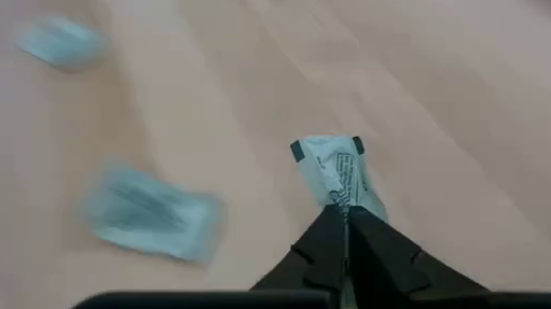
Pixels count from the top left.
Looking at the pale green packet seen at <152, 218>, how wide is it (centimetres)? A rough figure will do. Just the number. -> 3
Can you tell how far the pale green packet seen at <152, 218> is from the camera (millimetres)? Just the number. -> 160
